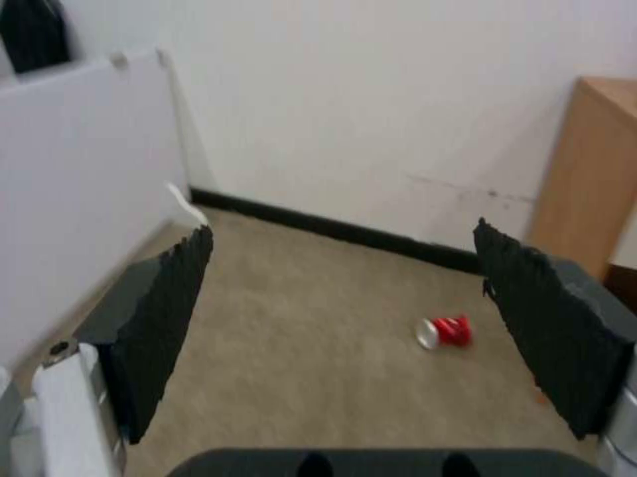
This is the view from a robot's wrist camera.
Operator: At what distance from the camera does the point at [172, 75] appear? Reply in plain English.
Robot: Its depth is about 39.8 inches.
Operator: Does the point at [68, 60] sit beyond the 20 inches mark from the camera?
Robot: yep
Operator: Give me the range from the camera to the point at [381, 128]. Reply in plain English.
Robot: Looks like 34.3 inches.
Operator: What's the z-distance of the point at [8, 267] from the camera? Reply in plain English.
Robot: About 25.7 inches.
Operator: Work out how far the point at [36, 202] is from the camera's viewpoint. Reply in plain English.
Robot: The point at [36, 202] sits about 27.0 inches away.
